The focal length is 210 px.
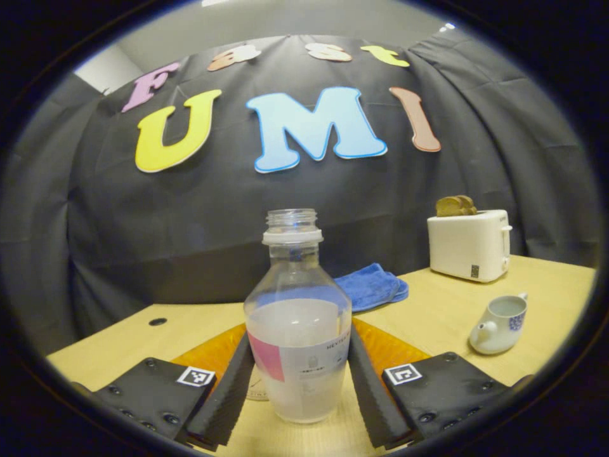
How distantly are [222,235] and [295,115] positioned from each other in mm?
438

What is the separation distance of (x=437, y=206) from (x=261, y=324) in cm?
53.8

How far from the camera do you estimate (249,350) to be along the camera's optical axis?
0.099 m

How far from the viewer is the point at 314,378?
3.33 inches

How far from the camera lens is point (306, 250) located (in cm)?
10.3

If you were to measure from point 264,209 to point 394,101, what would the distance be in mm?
611

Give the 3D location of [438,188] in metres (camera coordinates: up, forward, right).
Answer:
(0.142, 0.526, 0.423)

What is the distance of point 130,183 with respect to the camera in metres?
0.490

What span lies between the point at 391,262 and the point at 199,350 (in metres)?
0.554

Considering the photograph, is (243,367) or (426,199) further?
(426,199)

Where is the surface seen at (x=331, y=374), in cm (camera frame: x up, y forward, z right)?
(-9.7, 8.9, 1.7)

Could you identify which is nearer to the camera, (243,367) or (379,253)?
(243,367)

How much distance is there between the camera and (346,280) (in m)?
0.518

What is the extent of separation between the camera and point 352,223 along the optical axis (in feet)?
1.717

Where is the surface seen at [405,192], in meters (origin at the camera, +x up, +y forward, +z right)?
(0.116, 0.517, 0.287)

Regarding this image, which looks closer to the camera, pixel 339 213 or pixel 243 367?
pixel 243 367

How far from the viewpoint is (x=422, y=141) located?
0.526m

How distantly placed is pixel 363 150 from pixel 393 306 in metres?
0.458

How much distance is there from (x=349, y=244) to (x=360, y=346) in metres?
0.445

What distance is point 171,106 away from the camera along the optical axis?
498 mm

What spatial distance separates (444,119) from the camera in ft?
1.771
